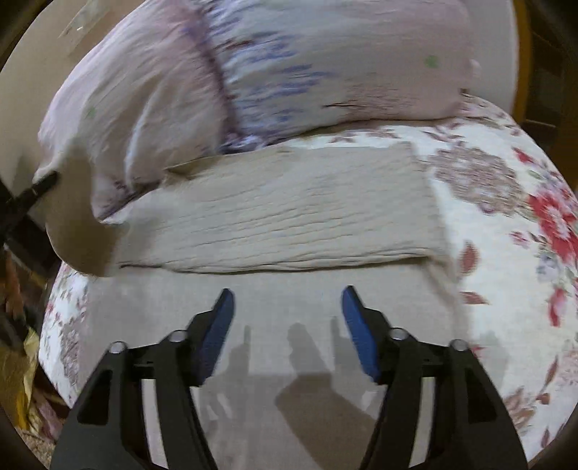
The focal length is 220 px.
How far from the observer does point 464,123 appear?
0.722ft

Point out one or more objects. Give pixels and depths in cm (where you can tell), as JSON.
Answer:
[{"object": "bedspread", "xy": [505, 217]}, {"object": "lilac garment", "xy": [152, 108], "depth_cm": 23.2}]

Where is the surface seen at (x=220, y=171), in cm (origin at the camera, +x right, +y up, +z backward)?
(-9.1, 8.7, -27.8)

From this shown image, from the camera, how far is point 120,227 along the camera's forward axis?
0.298 metres

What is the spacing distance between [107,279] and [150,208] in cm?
12.7

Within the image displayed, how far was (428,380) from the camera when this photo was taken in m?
0.093

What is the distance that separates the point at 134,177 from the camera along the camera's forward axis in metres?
0.299

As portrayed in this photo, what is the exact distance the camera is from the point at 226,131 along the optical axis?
11.84 inches

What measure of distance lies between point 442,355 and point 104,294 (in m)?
0.335

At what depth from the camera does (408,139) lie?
22.2cm

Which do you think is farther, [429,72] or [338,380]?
[429,72]

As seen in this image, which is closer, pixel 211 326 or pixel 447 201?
pixel 211 326

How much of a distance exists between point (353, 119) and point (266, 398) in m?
0.328

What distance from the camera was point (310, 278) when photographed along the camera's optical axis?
15.4 centimetres

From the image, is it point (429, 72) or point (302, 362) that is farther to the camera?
point (429, 72)

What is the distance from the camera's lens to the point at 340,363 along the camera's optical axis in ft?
0.367

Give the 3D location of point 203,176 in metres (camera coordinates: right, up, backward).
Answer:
(-0.119, 0.083, -0.286)

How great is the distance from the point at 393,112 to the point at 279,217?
0.230 meters
